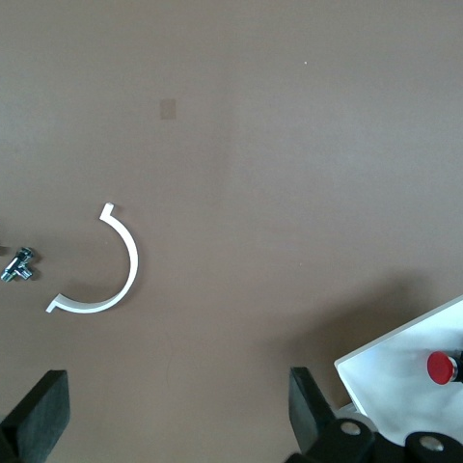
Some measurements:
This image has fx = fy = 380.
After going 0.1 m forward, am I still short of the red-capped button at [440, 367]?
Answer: yes
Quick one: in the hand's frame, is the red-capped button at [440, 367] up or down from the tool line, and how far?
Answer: 0.120 m down
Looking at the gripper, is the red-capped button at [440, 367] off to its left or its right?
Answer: right
